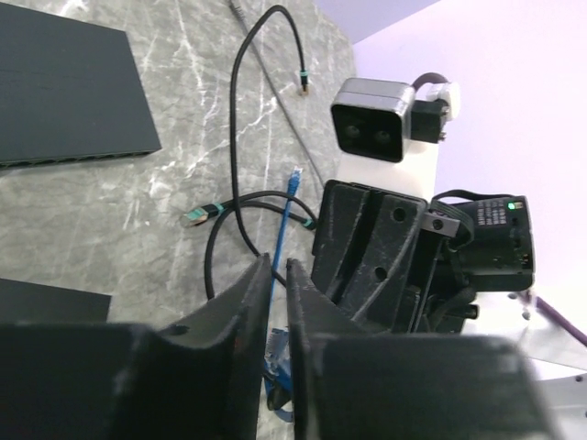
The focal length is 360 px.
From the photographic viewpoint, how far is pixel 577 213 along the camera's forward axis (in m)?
0.617

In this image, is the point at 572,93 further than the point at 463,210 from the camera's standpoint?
Yes

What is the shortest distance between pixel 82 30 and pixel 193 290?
22.4cm

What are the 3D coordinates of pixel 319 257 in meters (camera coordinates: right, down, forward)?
(0.015, 0.019, 0.198)

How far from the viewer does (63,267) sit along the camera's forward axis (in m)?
0.244

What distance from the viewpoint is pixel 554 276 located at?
0.633 metres

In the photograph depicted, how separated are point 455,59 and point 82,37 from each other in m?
0.717

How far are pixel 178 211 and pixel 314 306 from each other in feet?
0.882

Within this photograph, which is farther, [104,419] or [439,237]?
[439,237]

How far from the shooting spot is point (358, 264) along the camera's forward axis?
0.194 meters

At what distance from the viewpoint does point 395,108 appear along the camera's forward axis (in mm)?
180

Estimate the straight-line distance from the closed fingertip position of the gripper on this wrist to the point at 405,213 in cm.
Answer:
7.9

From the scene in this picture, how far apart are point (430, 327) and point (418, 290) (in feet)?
0.322

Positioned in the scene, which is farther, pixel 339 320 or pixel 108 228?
pixel 108 228

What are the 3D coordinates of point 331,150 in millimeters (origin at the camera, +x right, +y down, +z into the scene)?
(70, -127, 635)

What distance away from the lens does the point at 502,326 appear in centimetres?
28.9

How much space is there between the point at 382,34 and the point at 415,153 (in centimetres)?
75.9

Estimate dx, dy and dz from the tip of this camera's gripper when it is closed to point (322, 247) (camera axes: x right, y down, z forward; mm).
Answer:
(23, -4, 50)

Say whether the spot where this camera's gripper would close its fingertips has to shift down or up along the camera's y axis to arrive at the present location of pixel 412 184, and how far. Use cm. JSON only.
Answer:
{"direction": "up", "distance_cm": 3.9}

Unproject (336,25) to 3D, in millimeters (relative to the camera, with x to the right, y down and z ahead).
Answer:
(96, -433, 782)

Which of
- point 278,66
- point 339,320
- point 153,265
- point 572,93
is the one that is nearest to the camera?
point 339,320

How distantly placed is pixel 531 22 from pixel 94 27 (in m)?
0.750

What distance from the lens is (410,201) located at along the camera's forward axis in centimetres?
18.7

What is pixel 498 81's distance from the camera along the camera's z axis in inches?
27.23

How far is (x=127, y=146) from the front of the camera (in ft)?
0.901

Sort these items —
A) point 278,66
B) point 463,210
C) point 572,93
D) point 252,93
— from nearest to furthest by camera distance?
point 463,210
point 252,93
point 278,66
point 572,93

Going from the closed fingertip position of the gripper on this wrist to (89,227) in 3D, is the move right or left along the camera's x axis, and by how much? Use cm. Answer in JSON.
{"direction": "left", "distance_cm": 14.4}
